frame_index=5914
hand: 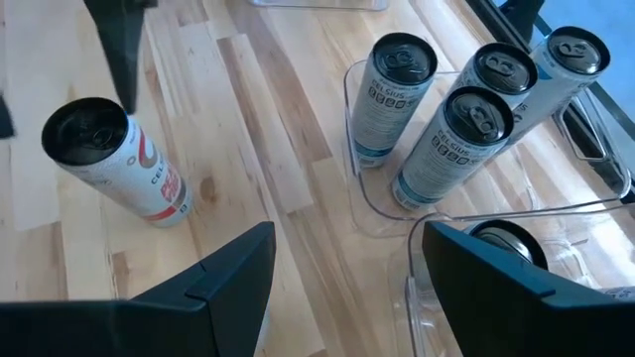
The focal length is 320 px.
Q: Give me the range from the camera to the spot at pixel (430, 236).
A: 10.1 cm.
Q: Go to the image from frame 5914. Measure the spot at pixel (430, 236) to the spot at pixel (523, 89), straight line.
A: 22.2 cm.
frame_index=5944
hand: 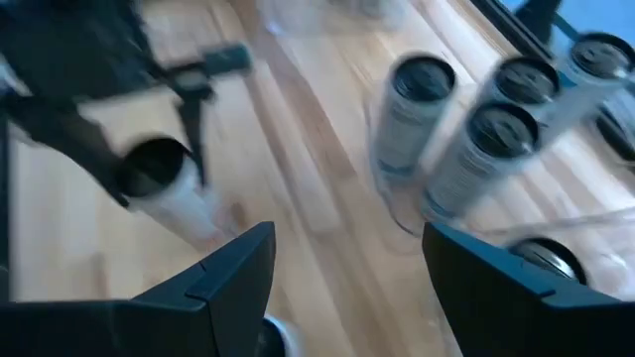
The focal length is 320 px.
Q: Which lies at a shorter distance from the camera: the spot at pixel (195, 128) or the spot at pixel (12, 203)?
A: The spot at pixel (195, 128).
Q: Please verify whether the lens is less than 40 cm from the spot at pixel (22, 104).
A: Yes.
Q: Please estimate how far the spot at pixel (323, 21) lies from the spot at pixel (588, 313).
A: 55.4 cm.
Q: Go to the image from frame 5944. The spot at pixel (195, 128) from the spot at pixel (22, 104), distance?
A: 9.8 cm.
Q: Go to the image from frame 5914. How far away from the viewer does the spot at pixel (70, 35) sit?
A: 44.4 cm.
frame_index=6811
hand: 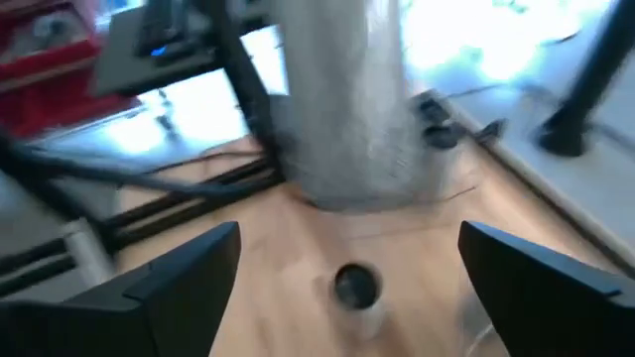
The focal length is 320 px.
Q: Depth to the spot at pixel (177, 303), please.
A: 6.9 cm.
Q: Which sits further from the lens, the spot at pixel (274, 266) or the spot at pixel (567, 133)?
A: The spot at pixel (567, 133).
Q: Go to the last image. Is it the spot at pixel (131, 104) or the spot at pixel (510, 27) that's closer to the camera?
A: The spot at pixel (131, 104).
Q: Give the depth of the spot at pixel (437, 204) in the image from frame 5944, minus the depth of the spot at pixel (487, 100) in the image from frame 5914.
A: 7.8 cm.
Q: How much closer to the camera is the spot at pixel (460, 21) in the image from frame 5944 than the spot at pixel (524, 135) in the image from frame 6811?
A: 126.2 cm.
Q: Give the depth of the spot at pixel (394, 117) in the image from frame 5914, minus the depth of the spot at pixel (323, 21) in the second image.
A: -23.8 cm.
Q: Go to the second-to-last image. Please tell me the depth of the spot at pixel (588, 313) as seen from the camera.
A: 4.8 cm.
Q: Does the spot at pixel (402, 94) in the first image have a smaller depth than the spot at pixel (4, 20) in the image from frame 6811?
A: Yes.
